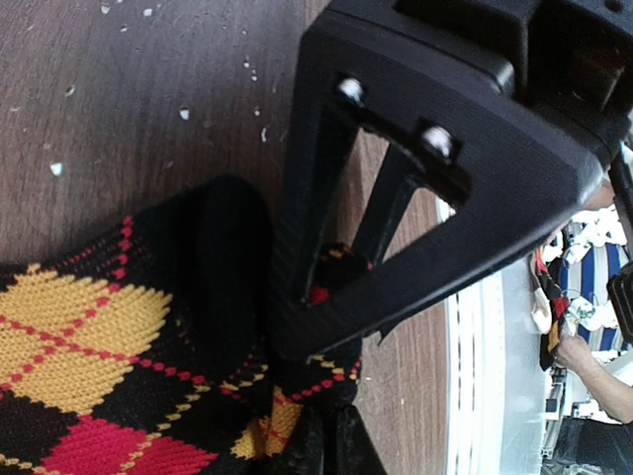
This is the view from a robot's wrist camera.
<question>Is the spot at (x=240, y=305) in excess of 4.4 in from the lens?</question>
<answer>No.</answer>
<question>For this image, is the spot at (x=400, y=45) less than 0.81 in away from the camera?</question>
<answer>No.</answer>
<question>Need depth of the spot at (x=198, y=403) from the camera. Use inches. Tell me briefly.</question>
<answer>The camera is 3.0 in from the spot at (x=198, y=403).</answer>
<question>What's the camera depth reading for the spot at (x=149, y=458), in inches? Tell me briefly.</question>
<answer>2.5 in, roughly.</answer>
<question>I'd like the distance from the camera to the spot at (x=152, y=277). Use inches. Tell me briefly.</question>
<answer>Roughly 2.8 in from the viewpoint.</answer>
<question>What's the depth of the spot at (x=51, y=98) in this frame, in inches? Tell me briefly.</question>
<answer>2.4 in.</answer>
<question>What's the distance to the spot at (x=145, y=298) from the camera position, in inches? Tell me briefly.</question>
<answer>Around 2.7 in.</answer>
